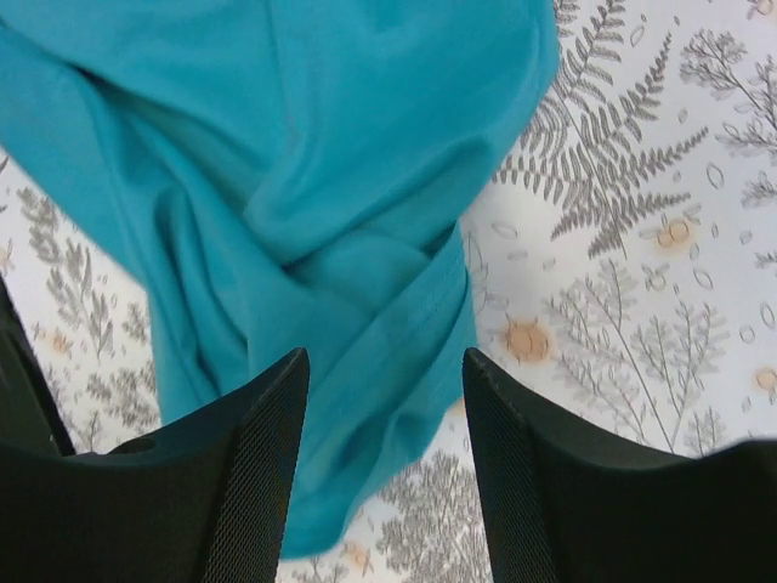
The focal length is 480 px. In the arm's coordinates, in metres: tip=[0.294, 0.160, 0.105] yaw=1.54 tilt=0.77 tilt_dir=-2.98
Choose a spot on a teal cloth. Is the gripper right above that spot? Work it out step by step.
Teal cloth: at (276, 160)
Where the gripper would land: (408, 328)
Gap right in the image ≈ -0.070 m
Gap up in the image ≈ 0.075 m
Image right, in the arm's axes = (cos(yaw), sin(yaw)) = (cos(1.54), sin(1.54)) = (0.031, 1.000)
Image up, in the arm's axes = (-sin(yaw), cos(yaw)) = (-1.000, 0.031)
Move = gap right · image right + gap up · image up = -0.070 · (0.031, 1.000) + 0.075 · (-1.000, 0.031) = (-0.077, -0.068) m
Goal = tip + move = (0.294, 0.160) + (-0.077, -0.068) = (0.217, 0.092) m
Length of the move = √((-0.077)² + (-0.068)²) = 0.103 m
Lined up (within 0.02 m)? 0.103 ≥ 0.02, so no
